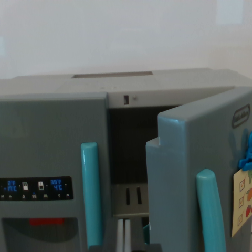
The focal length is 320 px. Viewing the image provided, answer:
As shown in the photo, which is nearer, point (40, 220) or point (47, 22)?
point (40, 220)

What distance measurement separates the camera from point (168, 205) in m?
0.269

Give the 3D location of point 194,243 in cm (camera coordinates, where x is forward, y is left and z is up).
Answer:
(27.3, -5.8, -9.9)

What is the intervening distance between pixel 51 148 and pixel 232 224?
0.204 meters

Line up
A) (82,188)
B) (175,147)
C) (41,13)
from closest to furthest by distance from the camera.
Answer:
1. (175,147)
2. (82,188)
3. (41,13)

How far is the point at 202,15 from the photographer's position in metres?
0.557

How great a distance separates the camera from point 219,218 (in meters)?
0.266

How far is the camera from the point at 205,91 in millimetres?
357

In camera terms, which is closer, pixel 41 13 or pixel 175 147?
pixel 175 147

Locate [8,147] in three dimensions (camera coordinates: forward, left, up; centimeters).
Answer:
(33.6, 12.2, -2.2)

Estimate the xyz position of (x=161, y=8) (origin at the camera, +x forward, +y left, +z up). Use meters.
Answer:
(0.551, -0.061, 0.200)

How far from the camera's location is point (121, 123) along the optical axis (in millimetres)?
472

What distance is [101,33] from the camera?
0.560m

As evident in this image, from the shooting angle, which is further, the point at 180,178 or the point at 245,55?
the point at 245,55

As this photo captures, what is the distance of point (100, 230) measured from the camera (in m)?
0.348

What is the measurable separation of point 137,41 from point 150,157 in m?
0.343

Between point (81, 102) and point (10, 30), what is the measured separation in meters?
0.306

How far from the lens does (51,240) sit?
40.1 centimetres

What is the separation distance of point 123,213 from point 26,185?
13.2 cm

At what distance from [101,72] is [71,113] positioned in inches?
10.30

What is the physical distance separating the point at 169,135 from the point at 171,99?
11.3cm

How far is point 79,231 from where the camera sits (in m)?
0.364

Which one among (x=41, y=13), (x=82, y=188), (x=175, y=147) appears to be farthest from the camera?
(x=41, y=13)
